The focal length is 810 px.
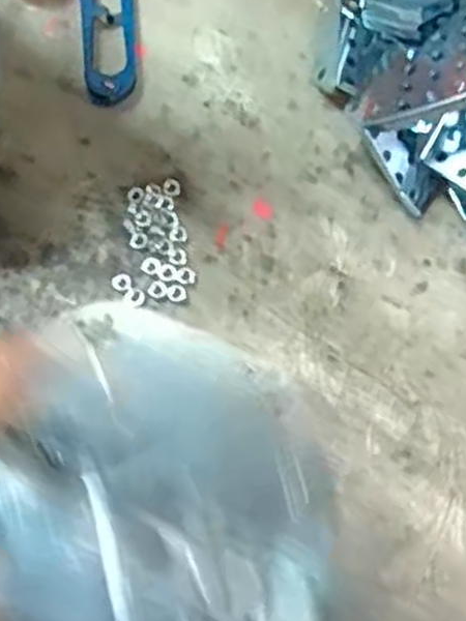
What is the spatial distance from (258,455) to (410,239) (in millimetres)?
106

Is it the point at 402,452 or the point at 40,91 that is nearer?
the point at 402,452

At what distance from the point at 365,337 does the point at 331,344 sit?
0.01 metres

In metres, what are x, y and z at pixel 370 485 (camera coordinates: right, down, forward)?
(0.049, 0.062, 0.302)

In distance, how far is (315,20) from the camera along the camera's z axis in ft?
1.16

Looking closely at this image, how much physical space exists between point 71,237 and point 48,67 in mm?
82

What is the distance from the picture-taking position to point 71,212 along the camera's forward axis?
0.33 metres

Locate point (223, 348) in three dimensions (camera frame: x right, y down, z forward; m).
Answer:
(-0.004, 0.014, 0.314)

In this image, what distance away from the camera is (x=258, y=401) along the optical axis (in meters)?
0.31

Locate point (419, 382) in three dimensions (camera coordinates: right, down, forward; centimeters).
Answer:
(7.1, 2.6, 31.2)

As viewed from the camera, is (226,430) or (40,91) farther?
(40,91)

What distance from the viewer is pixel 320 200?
33.1 cm

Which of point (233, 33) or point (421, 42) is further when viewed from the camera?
point (233, 33)

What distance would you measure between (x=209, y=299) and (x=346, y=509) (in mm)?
91

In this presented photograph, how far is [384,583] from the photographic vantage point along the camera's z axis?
11.47 inches

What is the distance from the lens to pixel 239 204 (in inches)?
13.00

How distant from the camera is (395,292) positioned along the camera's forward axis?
12.65 inches

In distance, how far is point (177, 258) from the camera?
321 mm

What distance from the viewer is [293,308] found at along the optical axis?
0.32 metres

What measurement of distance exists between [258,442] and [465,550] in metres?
0.08

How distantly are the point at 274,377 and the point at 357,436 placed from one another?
0.121 feet
